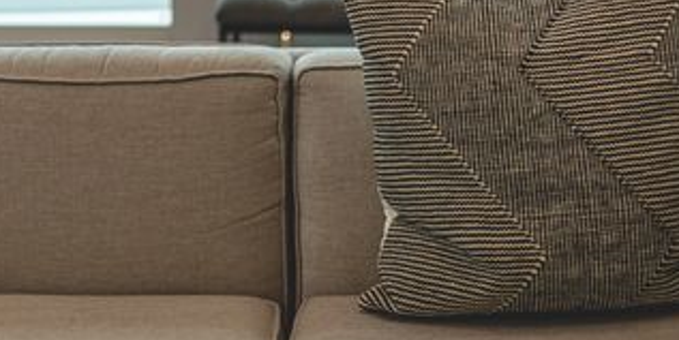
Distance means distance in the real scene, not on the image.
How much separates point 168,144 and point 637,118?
0.64m

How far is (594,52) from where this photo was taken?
8.36ft

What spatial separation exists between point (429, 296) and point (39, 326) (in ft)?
1.65

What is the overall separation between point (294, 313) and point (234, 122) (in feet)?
0.90

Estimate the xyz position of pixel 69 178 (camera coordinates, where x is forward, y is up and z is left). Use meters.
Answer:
(2.73, -0.01, 0.36)

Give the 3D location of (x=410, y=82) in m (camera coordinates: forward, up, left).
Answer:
(2.58, 0.11, -0.09)

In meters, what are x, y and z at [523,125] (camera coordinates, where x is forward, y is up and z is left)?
(2.54, 0.06, -0.23)

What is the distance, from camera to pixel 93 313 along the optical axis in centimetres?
264

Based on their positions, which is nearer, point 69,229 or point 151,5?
point 69,229

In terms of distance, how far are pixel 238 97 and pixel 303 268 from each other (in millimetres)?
248

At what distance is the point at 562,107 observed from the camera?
2.53 metres

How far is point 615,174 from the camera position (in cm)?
253

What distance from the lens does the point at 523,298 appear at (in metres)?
2.55

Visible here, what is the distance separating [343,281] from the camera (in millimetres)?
2721

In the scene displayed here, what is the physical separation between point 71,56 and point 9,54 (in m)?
0.09

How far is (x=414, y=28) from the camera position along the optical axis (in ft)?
8.51

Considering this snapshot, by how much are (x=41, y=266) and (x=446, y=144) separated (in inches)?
23.2

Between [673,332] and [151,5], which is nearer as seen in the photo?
[673,332]

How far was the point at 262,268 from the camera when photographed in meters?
2.75

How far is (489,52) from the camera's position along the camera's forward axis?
257 cm
